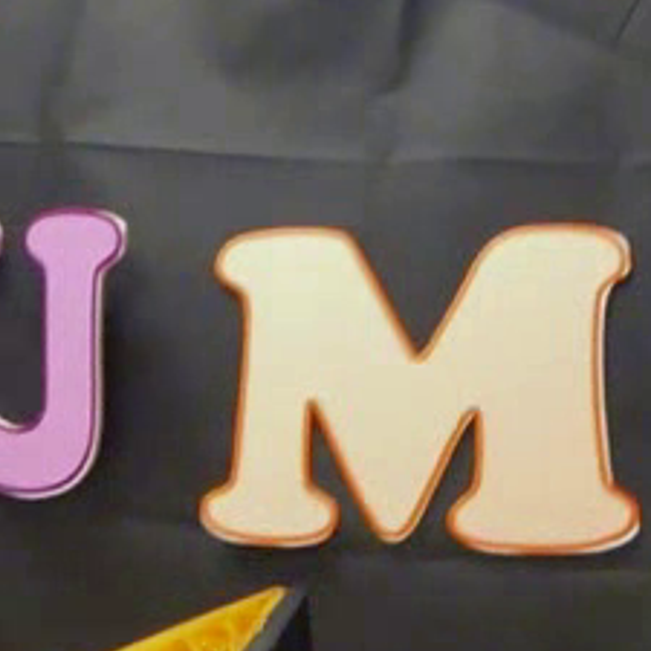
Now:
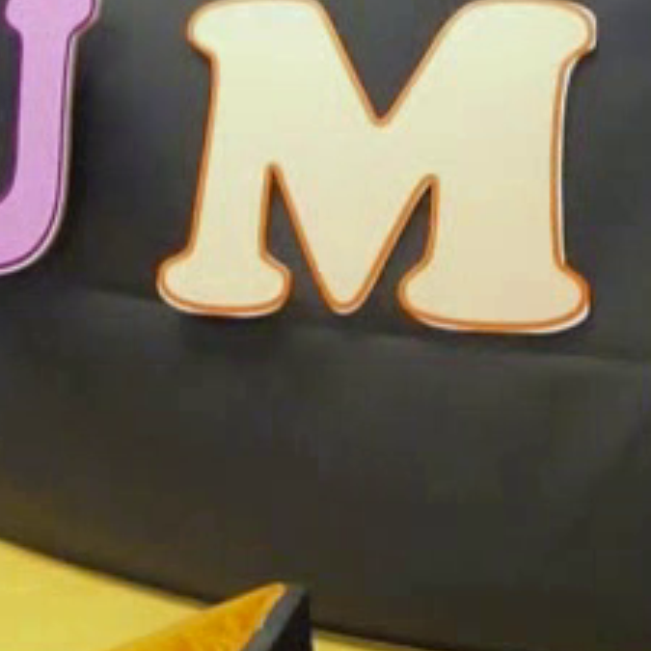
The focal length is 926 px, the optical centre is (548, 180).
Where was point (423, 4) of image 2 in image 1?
[454, 236]
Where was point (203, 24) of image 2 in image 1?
[232, 259]
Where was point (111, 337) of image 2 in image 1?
[155, 563]
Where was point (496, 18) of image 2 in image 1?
[528, 248]
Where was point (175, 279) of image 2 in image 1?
[218, 510]
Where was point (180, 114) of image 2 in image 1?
[214, 350]
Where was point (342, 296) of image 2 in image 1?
[392, 526]
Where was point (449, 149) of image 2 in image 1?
[490, 380]
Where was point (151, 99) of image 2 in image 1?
[183, 335]
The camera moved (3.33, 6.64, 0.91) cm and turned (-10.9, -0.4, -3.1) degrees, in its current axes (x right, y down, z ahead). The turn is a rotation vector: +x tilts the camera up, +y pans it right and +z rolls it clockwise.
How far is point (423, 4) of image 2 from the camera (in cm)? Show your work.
In image 1: (454, 236)
Lens distortion: too large to triangulate
Estimated depth ≈ 77.6 cm
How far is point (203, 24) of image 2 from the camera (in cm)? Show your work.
In image 1: (232, 259)
Lens distortion: too large to triangulate
Estimated depth ≈ 78.1 cm
